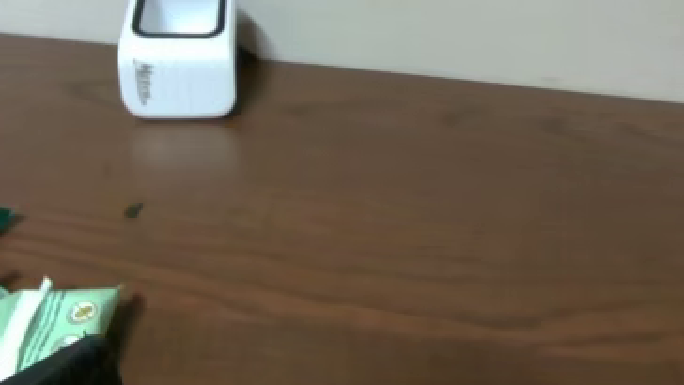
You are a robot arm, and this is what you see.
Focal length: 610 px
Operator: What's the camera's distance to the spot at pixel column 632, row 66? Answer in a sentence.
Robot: In camera coordinates, the spot at pixel column 632, row 66 has a depth of 563 mm.
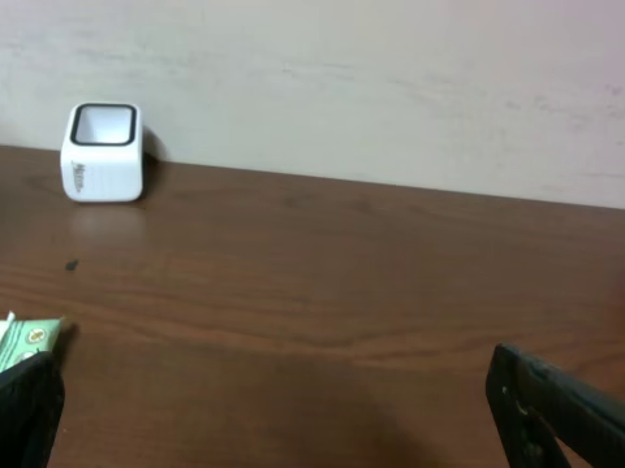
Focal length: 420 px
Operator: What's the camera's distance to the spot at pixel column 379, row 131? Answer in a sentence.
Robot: In camera coordinates, the spot at pixel column 379, row 131 has a depth of 590 mm.
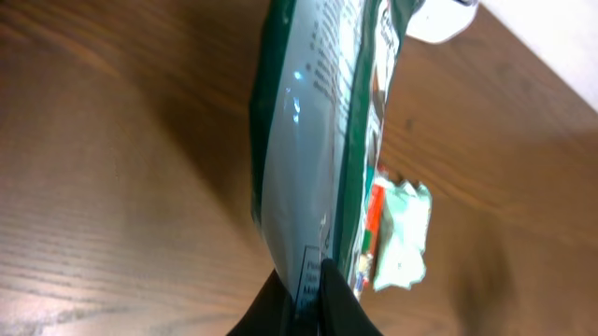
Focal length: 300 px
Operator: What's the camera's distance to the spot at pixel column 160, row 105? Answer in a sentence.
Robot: In camera coordinates, the spot at pixel column 160, row 105 has a depth of 267 mm.
